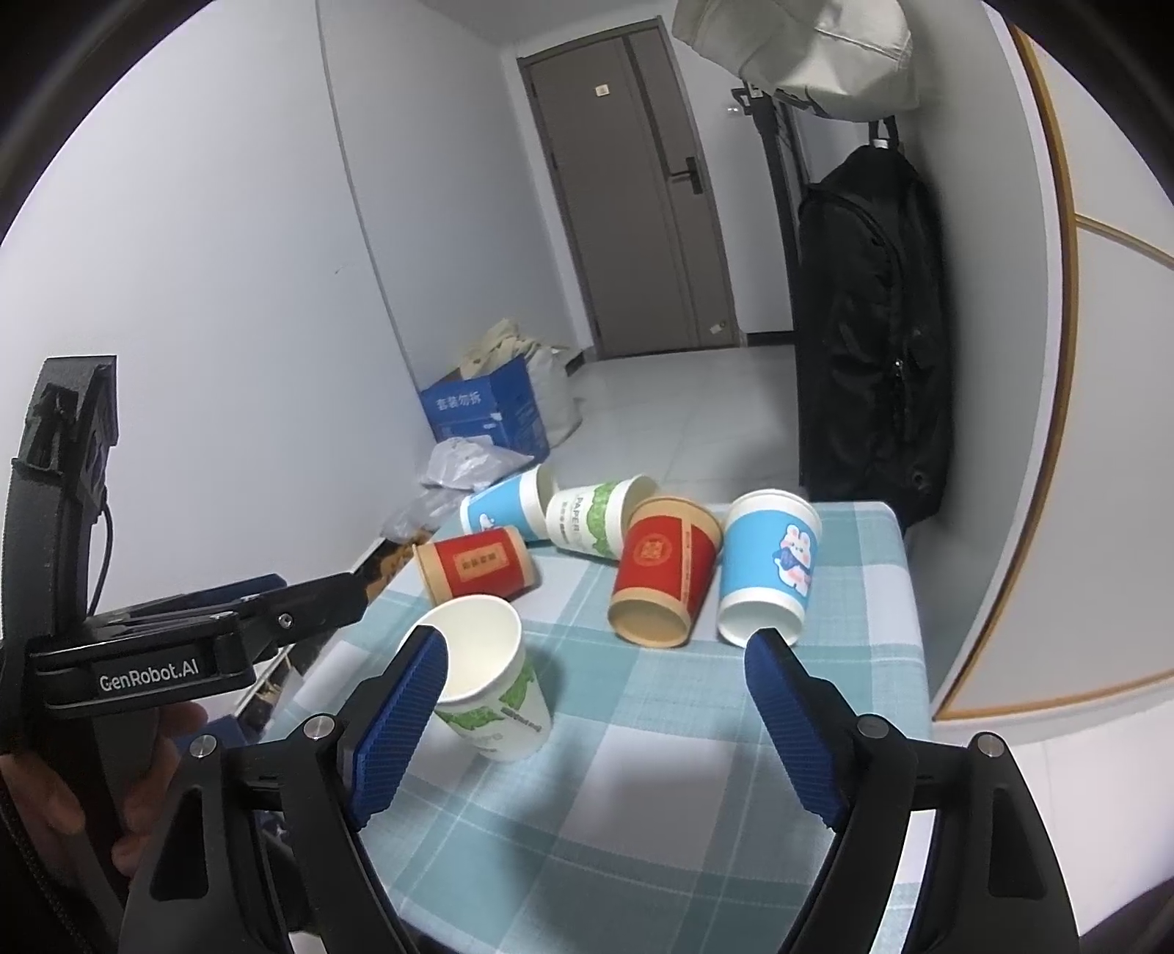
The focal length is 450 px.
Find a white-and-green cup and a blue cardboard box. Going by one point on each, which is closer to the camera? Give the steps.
White-and-green cup: at (585, 518), depth: about 36.0 cm
Blue cardboard box: at (495, 405), depth: about 136.2 cm
Compare the depths: 36.0 < 136.2
Closer: white-and-green cup
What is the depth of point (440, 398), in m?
1.41
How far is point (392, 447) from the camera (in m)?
1.32
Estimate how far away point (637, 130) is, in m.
1.83
